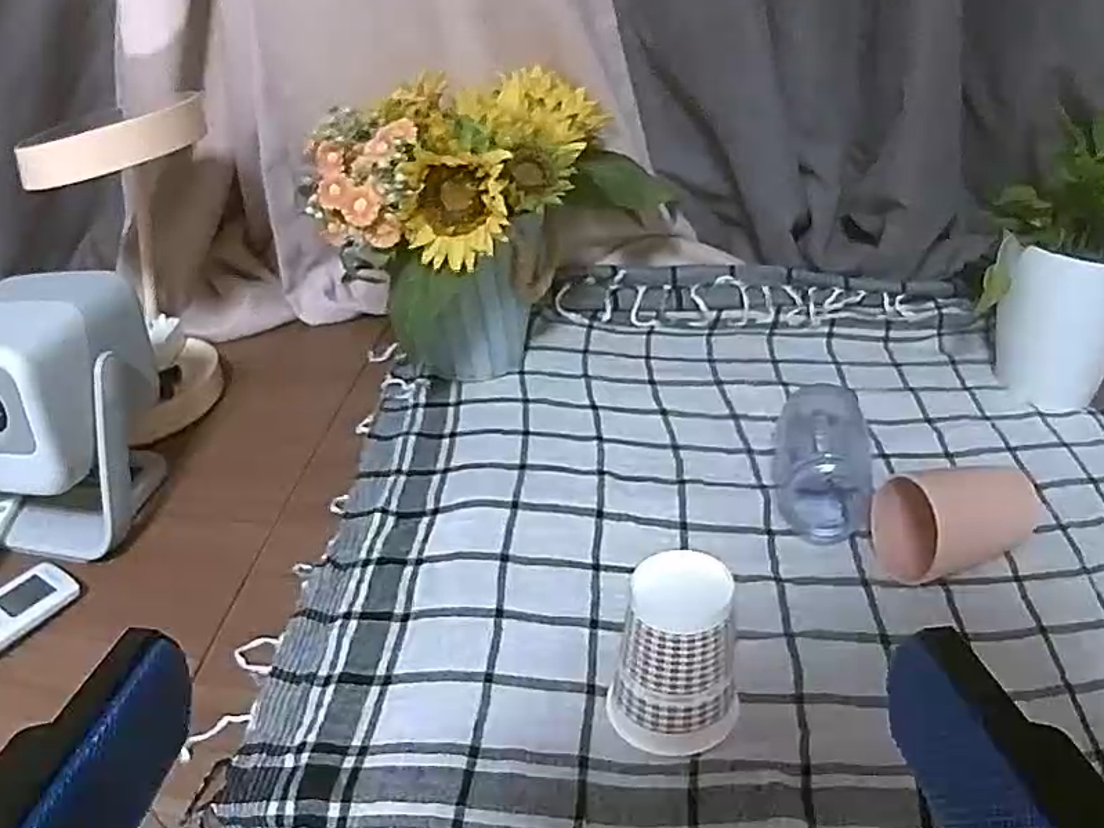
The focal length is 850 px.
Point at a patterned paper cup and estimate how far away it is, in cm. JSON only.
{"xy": [674, 673], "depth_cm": 39.5}
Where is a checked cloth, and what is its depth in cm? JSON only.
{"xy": [495, 507], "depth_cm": 61.1}
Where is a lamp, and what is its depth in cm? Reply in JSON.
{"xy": [116, 147], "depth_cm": 59.6}
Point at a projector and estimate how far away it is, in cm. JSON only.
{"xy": [25, 397], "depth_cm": 48.3}
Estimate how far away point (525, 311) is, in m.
0.783
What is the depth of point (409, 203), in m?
0.624
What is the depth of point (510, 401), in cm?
74.6
